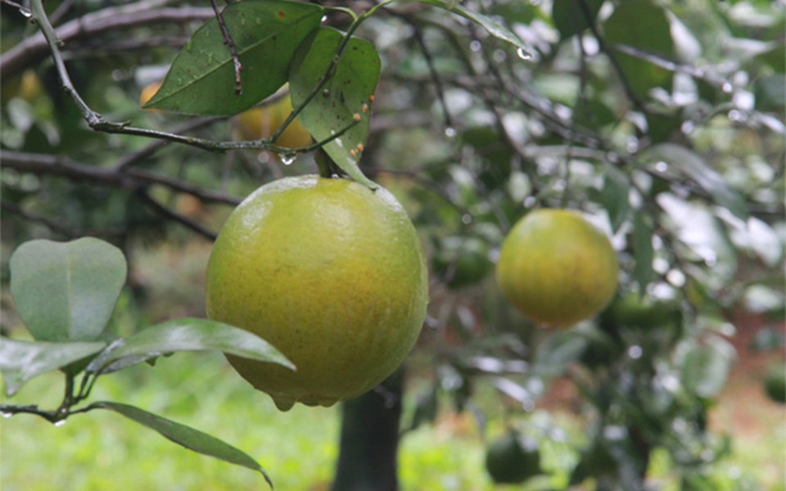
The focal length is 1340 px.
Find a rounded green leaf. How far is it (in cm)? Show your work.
Position in the image: (66, 287)
Edges: (14, 298), (125, 275)
Size in the image = sqrt((125 - 14)**2 + (298 - 275)**2) = 113 px
Physical size ~ 3.8 cm
Distance = focal length * physical size / size in the image = 1340 * 3.8 / 113 = 45.1 cm
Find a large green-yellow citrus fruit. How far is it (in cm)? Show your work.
Position in the image: (320, 286)
Edges: (287, 177), (353, 395)
Size in the image = sqrt((353 - 287)**2 + (395 - 177)**2) = 228 px
Physical size ~ 7.6 cm
Distance = focal length * physical size / size in the image = 1340 * 7.6 / 228 = 44.7 cm
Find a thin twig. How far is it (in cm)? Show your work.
Position in the image: (431, 69)
Edges: (408, 16), (452, 127)
Size in the image = sqrt((452 - 408)**2 + (127 - 16)**2) = 119 px
Physical size ~ 6.9 cm
Distance = focal length * physical size / size in the image = 1340 * 6.9 / 119 = 77.7 cm
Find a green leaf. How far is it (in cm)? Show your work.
Position in the image: (187, 342)
Edges: (88, 367), (291, 362)
Size in the image = sqrt((291 - 88)**2 + (367 - 362)**2) = 203 px
Physical size ~ 6.0 cm
Distance = focal length * physical size / size in the image = 1340 * 6.0 / 203 = 39.6 cm
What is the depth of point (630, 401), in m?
1.04
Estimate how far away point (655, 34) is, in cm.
80.2
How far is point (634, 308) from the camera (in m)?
0.93
